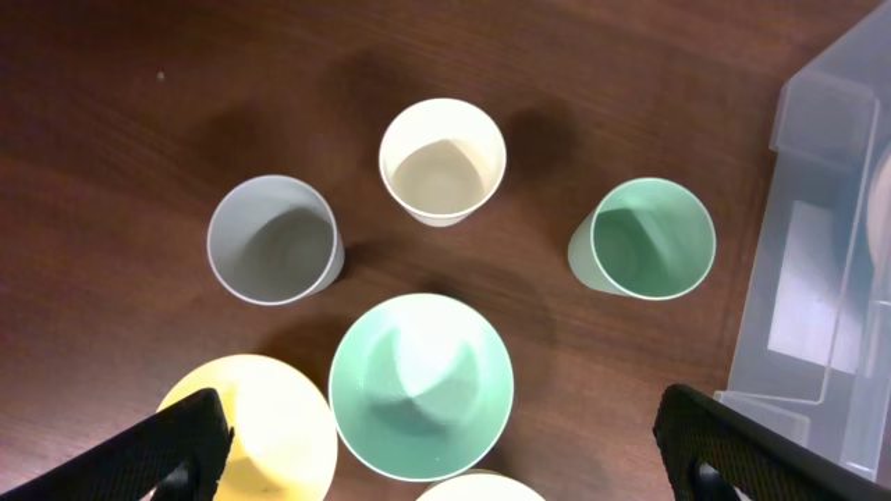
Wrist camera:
If the gripper's shell got scuffed by the green cup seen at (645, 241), which side, left or right in the camera's view, would the scuff least likely be on?
Left.
Is the green cup inside a full-height crop that spans from the image's left edge to the gripper?
No.
If you faced the camera, which of your ears, right or left, would be farther from the yellow bowl seen at (283, 454)?
Left.
